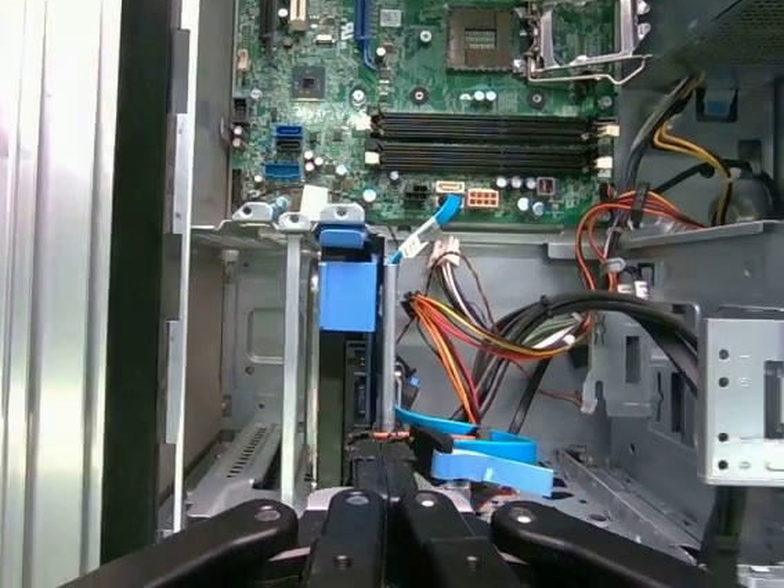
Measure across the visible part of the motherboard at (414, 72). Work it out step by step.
Actual size ≈ 23.1 cm
Endpoints: (235, 70), (605, 76)
Size in the image = √((605 - 235)² + (76 - 70)²) = 370 px
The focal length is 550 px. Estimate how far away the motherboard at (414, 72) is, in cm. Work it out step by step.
Depth = focal length · actual size / size in the image = 550 · 23.1 / 370 = 34.3 cm
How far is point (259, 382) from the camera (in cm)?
36.0
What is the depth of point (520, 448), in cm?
17.9
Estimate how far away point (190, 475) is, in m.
0.260
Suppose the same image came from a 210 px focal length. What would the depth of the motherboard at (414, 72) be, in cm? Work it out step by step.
Depth = focal length · actual size / size in the image = 210 · 23.1 / 370 = 13.1 cm
